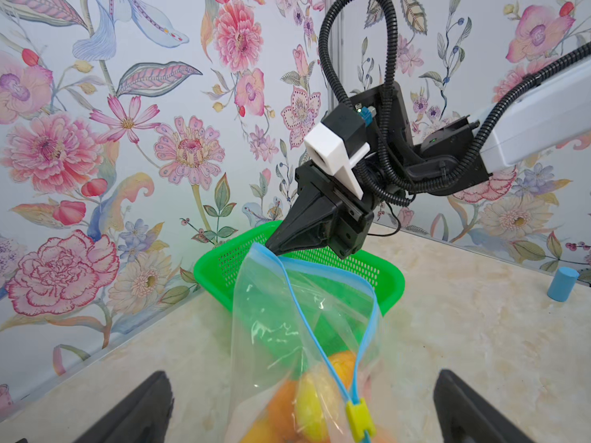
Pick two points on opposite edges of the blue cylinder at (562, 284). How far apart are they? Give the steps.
Actual span ≈ 6.3 cm
Opposite edges: (555, 300), (570, 268)
Apparent span = sqrt((570 - 555)^2 + (300 - 268)^2) = 35 px
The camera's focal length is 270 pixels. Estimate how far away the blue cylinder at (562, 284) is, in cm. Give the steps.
Depth = focal length * actual span / apparent span = 270 * 6.3 / 35 = 48.6 cm
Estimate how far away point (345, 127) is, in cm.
21.7
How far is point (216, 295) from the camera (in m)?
0.470
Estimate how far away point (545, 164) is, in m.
0.581
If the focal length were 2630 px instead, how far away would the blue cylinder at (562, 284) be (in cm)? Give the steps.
Depth = focal length * actual span / apparent span = 2630 * 6.3 / 35 = 473.4 cm
